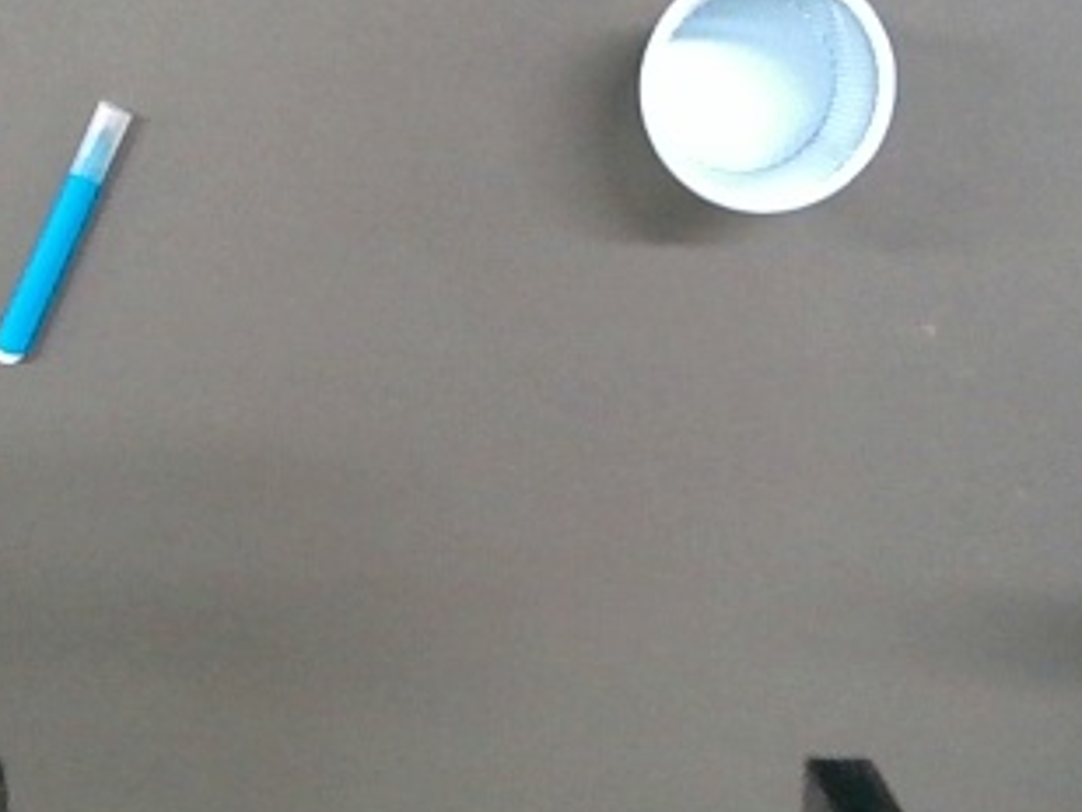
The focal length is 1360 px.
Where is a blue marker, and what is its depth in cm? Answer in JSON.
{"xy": [82, 187], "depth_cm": 61.7}
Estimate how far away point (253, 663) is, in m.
0.665
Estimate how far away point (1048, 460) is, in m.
0.602
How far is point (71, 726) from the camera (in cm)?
68.3
